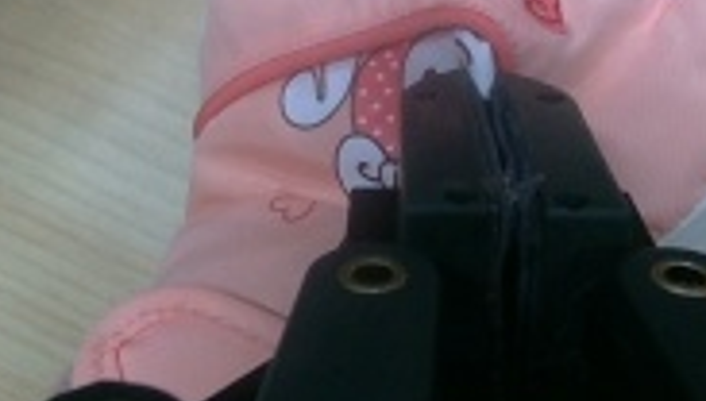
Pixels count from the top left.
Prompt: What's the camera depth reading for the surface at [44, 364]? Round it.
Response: Approximately 9 inches.

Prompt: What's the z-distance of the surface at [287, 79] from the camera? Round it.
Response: Approximately 6 inches.

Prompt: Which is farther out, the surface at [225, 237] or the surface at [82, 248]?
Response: The surface at [82, 248].

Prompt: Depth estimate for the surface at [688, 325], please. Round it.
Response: Approximately 3 inches.

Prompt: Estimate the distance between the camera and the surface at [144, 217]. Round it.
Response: Approximately 10 inches.

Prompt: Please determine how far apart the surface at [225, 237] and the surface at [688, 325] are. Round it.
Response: Approximately 3 inches.

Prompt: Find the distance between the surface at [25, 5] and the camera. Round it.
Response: Approximately 11 inches.

